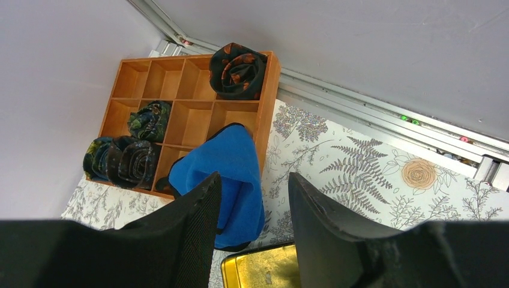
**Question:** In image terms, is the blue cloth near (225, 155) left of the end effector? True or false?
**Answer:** True

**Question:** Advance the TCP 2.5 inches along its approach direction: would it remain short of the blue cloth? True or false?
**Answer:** True

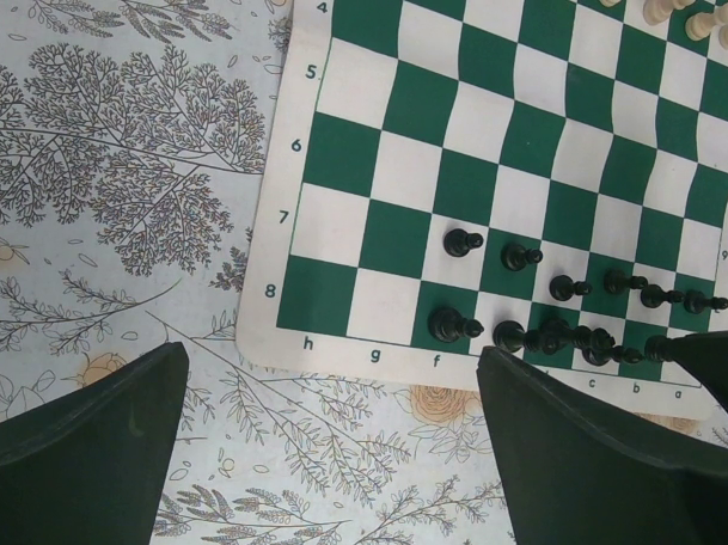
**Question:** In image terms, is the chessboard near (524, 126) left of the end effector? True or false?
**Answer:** False

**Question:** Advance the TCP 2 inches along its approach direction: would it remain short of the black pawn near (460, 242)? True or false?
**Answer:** True

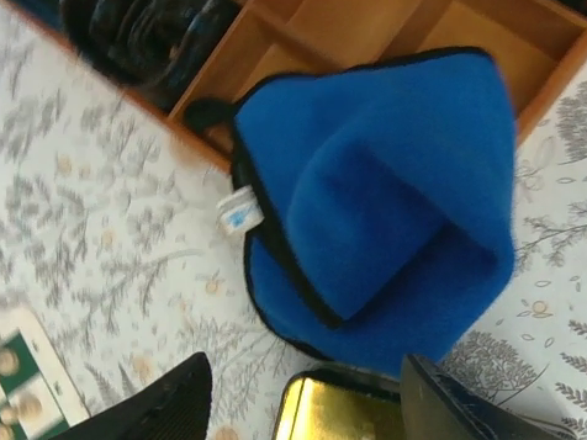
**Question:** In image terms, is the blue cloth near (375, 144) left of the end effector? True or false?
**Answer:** False

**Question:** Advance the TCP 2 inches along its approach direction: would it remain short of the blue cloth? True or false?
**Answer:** True

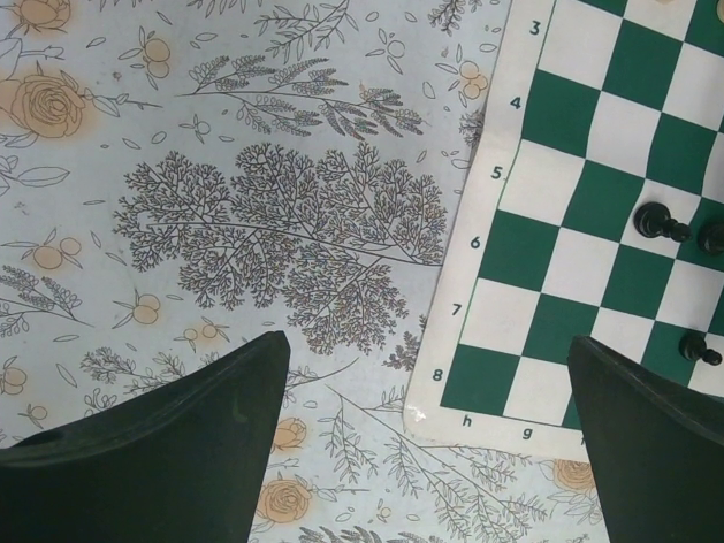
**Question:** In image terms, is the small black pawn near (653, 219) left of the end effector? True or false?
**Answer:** False

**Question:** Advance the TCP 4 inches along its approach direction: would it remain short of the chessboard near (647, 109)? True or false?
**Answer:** True

